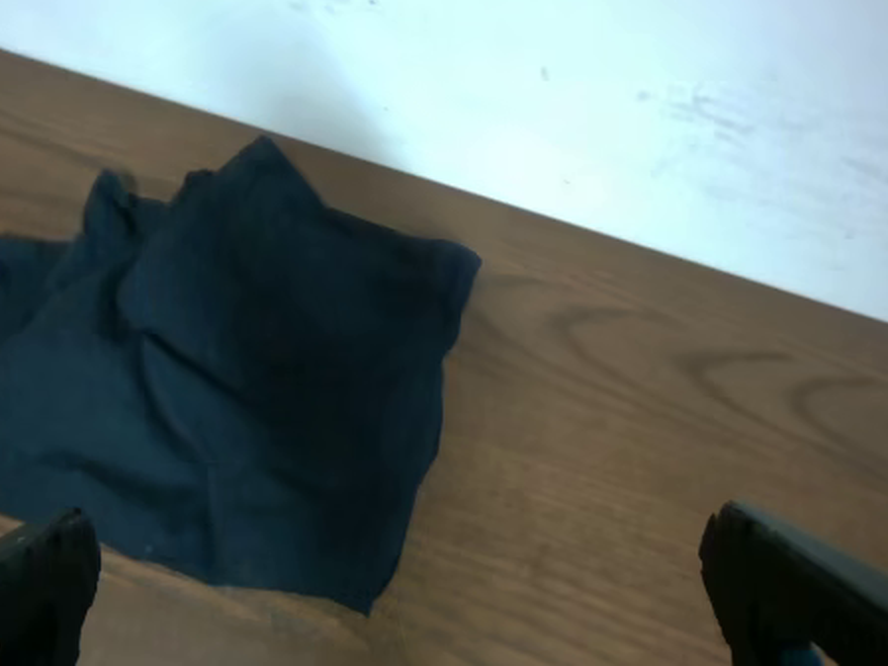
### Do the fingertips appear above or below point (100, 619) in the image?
Above.

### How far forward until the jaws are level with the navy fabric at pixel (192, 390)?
249 millimetres.

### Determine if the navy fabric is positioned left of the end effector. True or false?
True.

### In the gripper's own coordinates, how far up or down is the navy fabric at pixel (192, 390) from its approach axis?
Down: 136 millimetres.

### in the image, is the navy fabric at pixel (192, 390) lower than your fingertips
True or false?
False.

